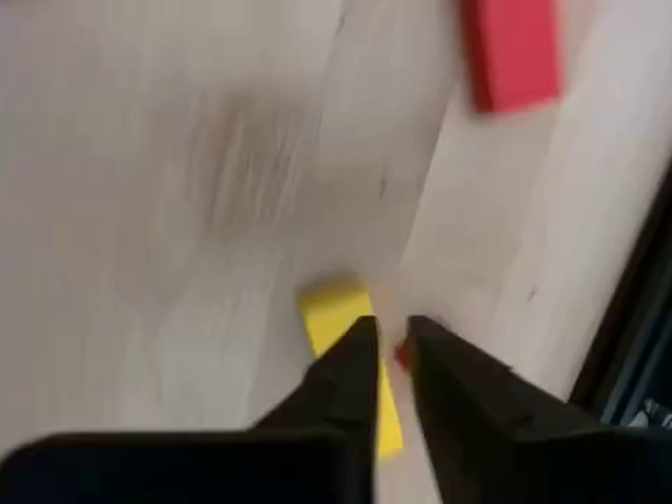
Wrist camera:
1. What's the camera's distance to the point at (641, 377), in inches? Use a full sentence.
In camera coordinates, the point at (641, 377) has a depth of 8.3 inches.
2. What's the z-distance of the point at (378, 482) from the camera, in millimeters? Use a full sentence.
Seen from the camera, the point at (378, 482) lies at a depth of 216 millimeters.
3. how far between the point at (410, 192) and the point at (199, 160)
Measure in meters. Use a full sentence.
The real-world distance between the point at (410, 192) and the point at (199, 160) is approximately 0.078 meters.
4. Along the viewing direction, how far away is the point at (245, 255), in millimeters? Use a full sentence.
The distance between the lens and the point at (245, 255) is 168 millimeters.
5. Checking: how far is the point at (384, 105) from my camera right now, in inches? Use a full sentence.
In camera coordinates, the point at (384, 105) has a depth of 6.4 inches.
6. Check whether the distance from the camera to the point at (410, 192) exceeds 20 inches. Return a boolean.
False
